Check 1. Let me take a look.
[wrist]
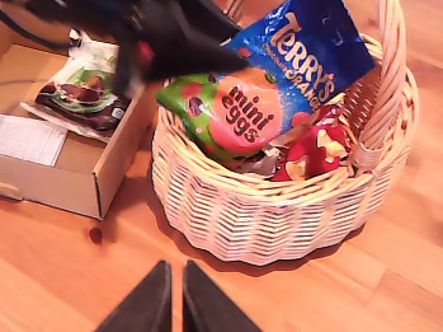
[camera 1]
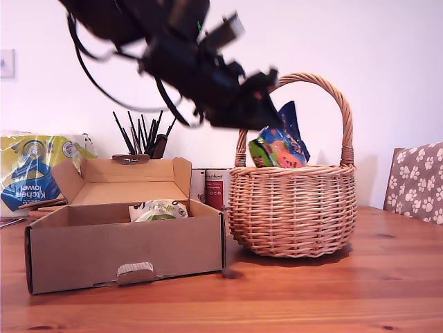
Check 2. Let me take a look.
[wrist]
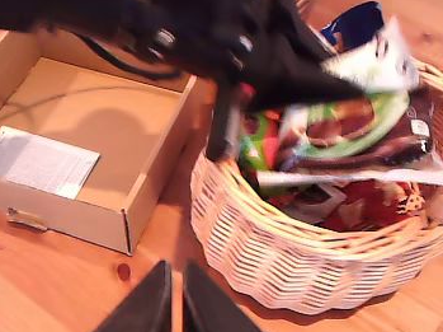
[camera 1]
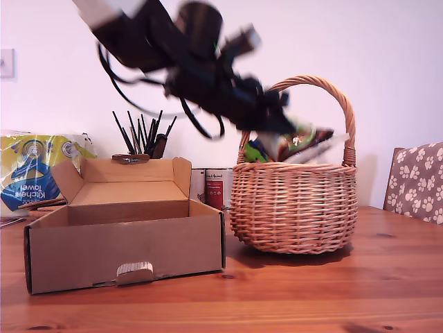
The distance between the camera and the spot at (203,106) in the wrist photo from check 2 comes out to 58.9 cm.
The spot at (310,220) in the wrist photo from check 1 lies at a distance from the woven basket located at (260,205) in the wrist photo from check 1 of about 4.5 cm.
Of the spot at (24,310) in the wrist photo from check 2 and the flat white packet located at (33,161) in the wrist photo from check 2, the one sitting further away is the flat white packet located at (33,161) in the wrist photo from check 2.
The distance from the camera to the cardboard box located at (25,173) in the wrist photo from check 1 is 47.9 cm.
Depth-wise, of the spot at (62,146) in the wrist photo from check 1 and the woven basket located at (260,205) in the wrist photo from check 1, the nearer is the woven basket located at (260,205) in the wrist photo from check 1.
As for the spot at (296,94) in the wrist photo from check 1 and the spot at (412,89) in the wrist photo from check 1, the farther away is the spot at (412,89) in the wrist photo from check 1.
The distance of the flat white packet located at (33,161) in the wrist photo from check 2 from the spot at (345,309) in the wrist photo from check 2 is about 30.6 cm.
